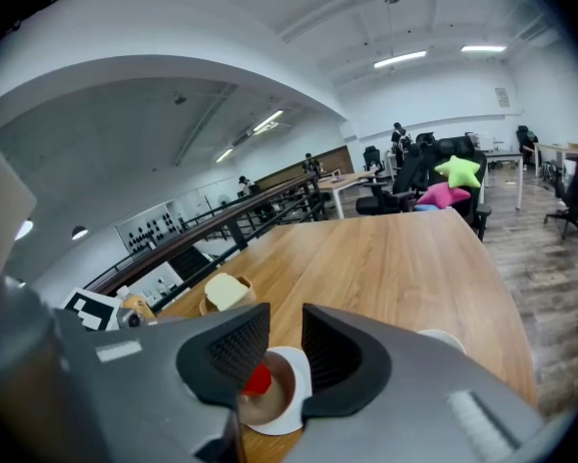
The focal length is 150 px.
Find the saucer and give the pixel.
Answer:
(301,385)

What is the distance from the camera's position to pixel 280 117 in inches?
185.55

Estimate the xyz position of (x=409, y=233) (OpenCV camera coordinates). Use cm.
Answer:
(41.9, 0.5, 45.0)

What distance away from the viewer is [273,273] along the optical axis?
52.9cm

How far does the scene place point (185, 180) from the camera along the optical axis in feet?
17.571

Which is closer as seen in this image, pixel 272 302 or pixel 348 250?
pixel 272 302

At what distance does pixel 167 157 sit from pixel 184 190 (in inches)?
57.85

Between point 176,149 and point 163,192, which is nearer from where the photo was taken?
point 176,149

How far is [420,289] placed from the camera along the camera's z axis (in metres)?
0.259

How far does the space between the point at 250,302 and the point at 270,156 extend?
641.2 centimetres

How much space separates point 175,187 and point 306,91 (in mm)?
5836

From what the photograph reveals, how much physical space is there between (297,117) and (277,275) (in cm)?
608.6

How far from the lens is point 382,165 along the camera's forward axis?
4060 millimetres

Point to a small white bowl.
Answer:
(445, 338)

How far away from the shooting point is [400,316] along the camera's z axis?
0.231 metres

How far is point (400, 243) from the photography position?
42.6 centimetres

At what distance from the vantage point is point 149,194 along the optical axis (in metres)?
4.385

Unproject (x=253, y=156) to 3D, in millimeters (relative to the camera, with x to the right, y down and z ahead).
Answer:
(-1509, -3242, 6091)

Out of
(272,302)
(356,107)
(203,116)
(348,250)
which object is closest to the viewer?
(272,302)
